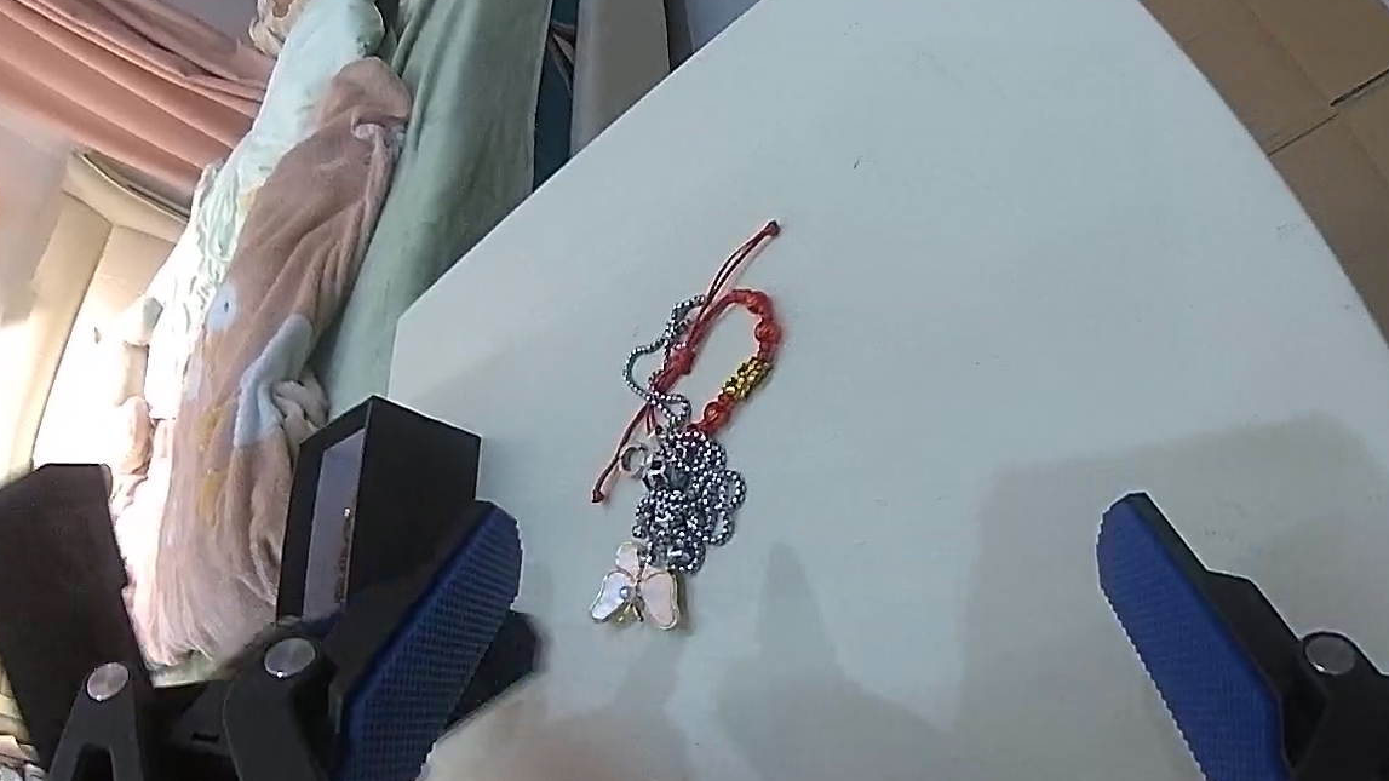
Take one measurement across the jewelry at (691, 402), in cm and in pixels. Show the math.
True size: about 12.6 cm
Opposite edges: (637, 617), (727, 260)
Apparent size = sqrt((727 - 637)^2 + (617 - 260)^2) = 368 px
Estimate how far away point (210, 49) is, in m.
1.545
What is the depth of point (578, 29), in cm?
93.2
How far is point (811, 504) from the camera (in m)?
0.202
